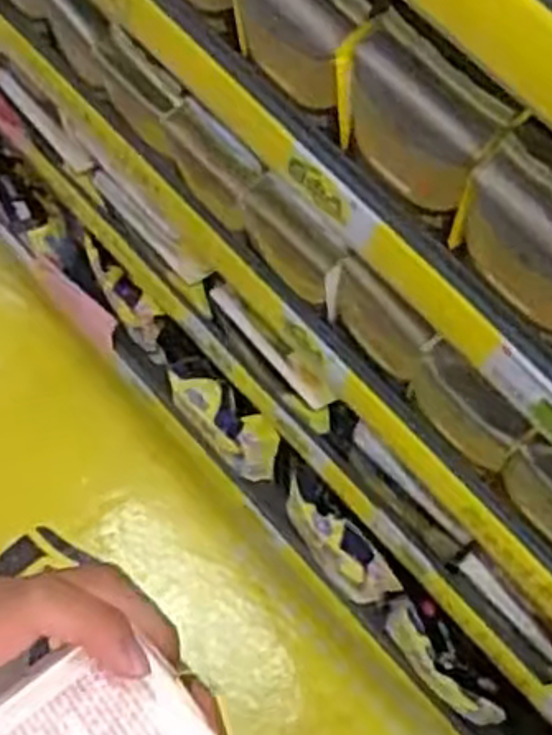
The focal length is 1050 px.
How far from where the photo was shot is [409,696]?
4.543 feet

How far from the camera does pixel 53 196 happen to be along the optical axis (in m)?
1.27

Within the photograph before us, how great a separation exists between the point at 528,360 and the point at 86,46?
0.47 m

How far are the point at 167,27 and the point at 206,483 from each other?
33.21 inches

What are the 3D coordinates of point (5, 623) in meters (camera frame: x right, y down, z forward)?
(-0.089, 0.084, 0.357)

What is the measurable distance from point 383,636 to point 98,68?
69.2 centimetres

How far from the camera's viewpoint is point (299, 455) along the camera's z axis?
1.12m

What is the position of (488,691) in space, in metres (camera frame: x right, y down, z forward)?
(0.217, 0.326, 1.077)

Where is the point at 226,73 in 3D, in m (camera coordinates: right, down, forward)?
(-0.032, -0.195, 0.682)

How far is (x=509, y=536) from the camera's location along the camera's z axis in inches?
31.79

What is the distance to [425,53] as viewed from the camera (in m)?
0.53

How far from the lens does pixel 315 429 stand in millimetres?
1061

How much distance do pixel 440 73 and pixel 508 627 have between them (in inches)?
22.94

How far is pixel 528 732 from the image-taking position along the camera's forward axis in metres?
1.07

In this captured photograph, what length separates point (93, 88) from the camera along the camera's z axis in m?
0.90

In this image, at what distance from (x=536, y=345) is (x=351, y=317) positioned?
23.6 cm

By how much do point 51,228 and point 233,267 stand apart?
1.497ft

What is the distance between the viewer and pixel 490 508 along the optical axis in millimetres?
806
